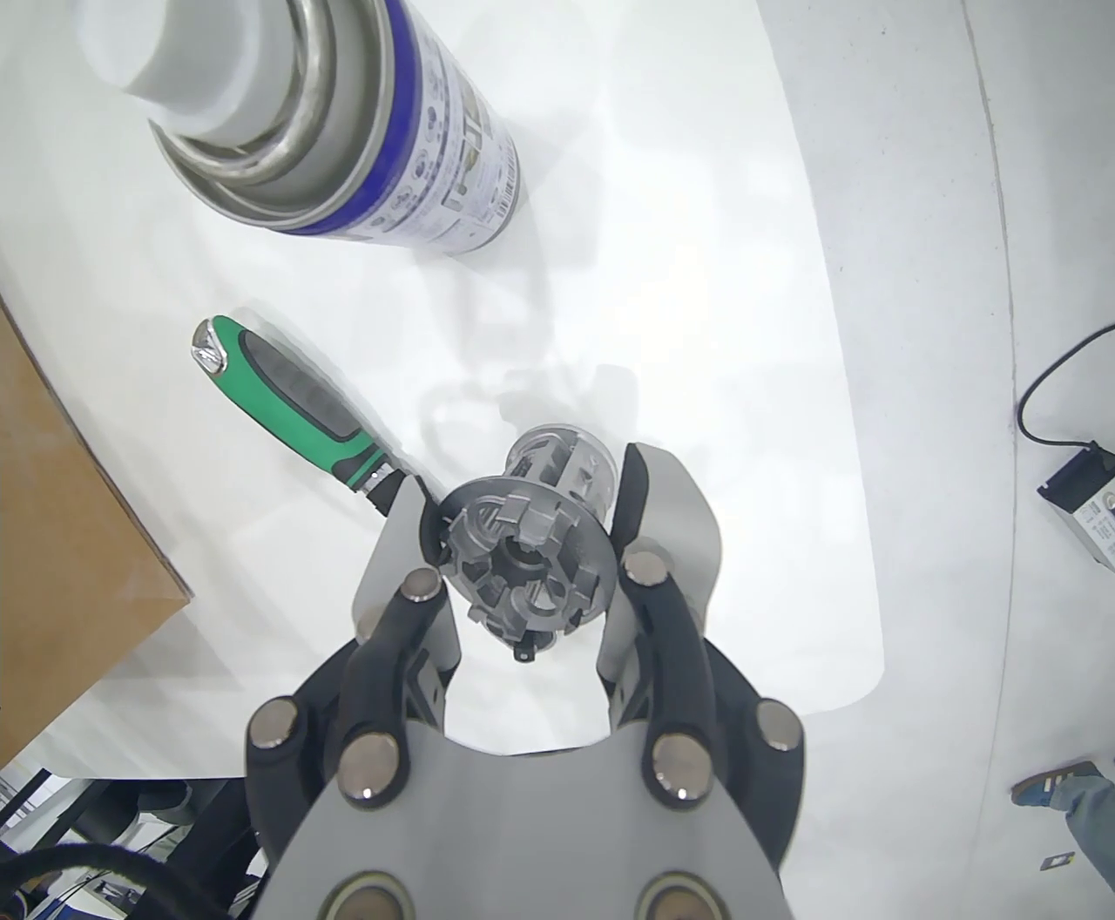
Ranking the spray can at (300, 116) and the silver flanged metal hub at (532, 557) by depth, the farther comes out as the silver flanged metal hub.
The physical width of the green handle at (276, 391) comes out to 27 mm.
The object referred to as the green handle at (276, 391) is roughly 85 mm long.
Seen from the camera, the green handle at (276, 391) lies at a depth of 160 mm.
